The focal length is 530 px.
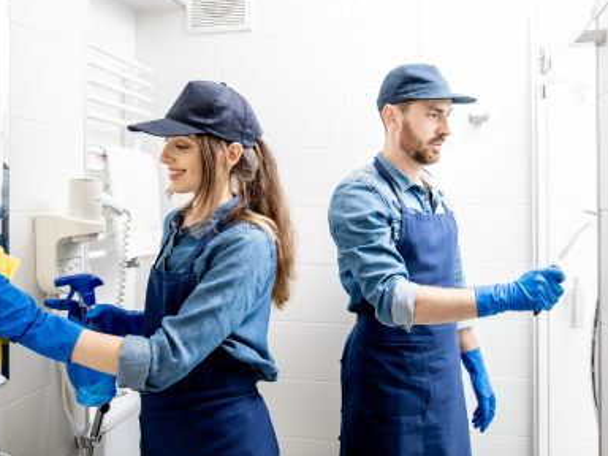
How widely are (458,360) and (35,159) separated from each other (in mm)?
1241

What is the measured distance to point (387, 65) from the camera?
1.93 m

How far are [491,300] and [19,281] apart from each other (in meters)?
1.12

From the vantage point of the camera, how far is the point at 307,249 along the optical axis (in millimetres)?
2030

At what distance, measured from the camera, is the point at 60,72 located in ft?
4.74

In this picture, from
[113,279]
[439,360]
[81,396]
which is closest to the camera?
[81,396]

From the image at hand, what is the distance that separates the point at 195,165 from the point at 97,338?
417mm

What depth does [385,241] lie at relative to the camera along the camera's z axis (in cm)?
134

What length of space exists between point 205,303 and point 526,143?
4.38ft

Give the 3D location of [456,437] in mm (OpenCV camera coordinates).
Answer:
(410, 558, 1422)

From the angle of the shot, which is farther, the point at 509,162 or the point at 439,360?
the point at 509,162

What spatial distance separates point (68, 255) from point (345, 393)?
2.76ft

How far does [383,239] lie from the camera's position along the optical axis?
1.34 m

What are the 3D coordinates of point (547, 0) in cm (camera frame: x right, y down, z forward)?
(78, -73, 164)

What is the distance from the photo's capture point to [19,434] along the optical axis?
1356mm

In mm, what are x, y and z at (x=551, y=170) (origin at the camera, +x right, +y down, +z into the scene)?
(715, -167, 1490)

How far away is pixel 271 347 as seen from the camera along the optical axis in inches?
81.3

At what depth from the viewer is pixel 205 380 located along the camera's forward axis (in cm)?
113

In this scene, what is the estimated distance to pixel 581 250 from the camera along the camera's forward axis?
1.16 meters

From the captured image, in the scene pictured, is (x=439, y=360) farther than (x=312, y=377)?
No

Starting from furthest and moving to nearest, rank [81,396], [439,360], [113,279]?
[113,279]
[439,360]
[81,396]

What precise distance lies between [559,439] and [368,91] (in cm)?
128

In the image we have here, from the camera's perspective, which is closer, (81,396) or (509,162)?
(81,396)
